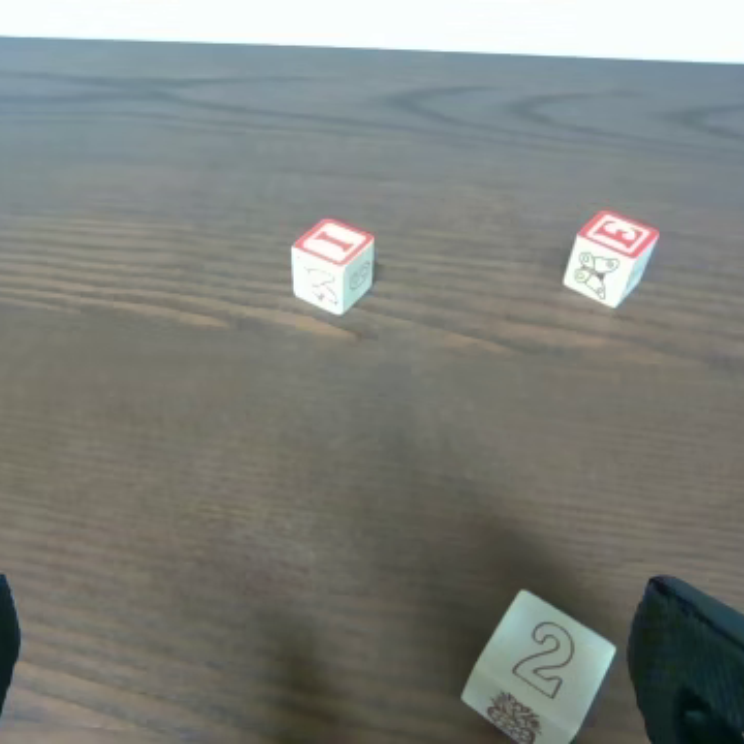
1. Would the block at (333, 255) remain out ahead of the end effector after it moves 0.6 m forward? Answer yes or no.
no
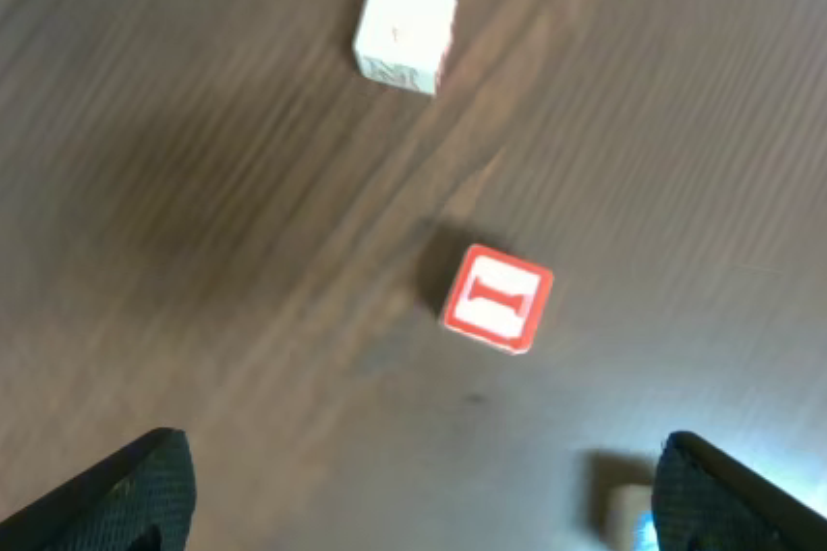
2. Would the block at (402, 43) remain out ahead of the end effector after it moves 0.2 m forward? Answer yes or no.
no
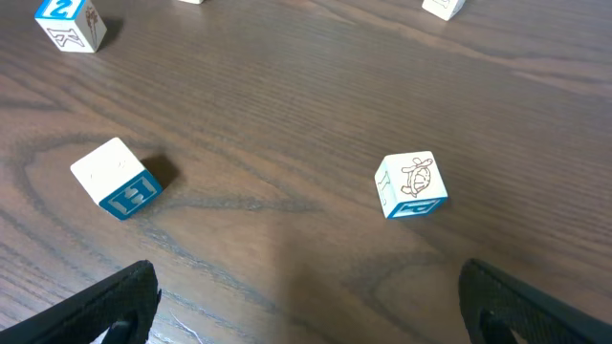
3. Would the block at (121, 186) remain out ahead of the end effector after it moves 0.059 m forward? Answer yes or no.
yes
